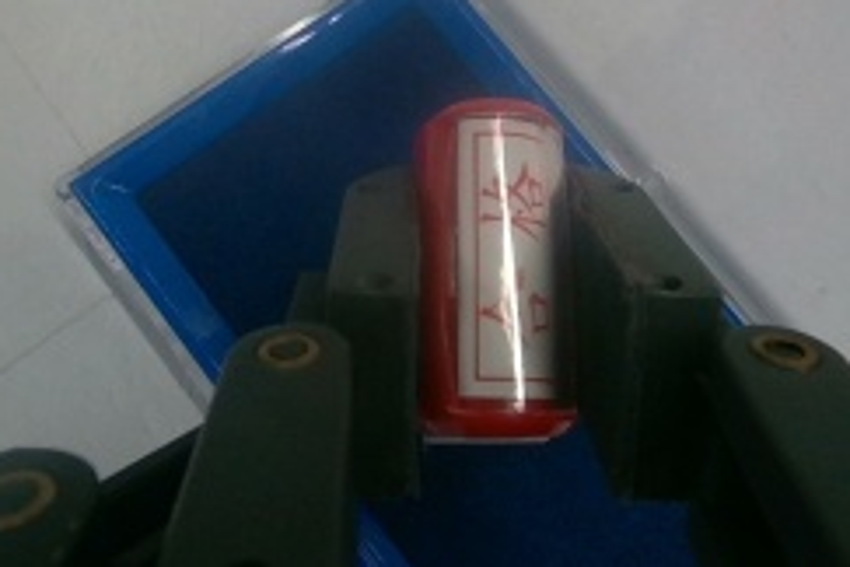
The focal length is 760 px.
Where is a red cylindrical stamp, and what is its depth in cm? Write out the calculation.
Location: (491, 190)
Endpoints: (491, 99), (497, 439)
Size in the image = √((497 − 491)² + (439 − 99)²) = 340 px
Real size ≈ 4.4 cm
Depth = focal length × real size ÷ size in the image = 760 × 4.4 ÷ 340 = 9.8 cm
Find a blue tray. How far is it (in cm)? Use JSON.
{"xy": [208, 197], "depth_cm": 13.8}
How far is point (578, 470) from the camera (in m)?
0.14
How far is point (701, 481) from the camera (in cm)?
7.5
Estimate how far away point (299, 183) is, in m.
0.14
